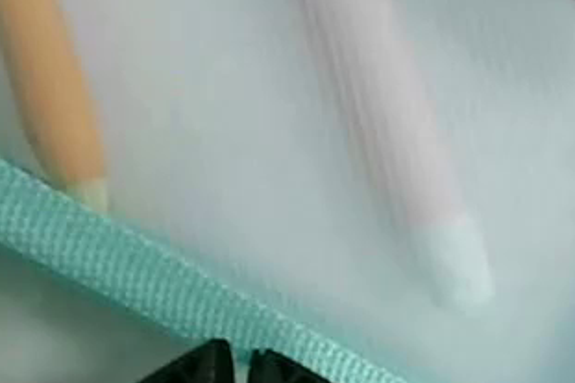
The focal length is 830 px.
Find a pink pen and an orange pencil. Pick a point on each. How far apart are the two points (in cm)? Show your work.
Pink pen: pixel (374, 76), depth: about 16.8 cm
Orange pencil: pixel (32, 37), depth: about 15.1 cm
Offset across the image: about 6.3 cm
Depth offset = 16.8 - 15.1 = 1.7 cm
Total distance = sqrt(offset across the image^2 + depth offset^2) = sqrt(6.3^2 + 1.7^2) = 6.5 cm
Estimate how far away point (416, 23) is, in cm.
17.1
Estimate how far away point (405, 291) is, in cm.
17.3
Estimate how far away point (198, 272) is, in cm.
15.1
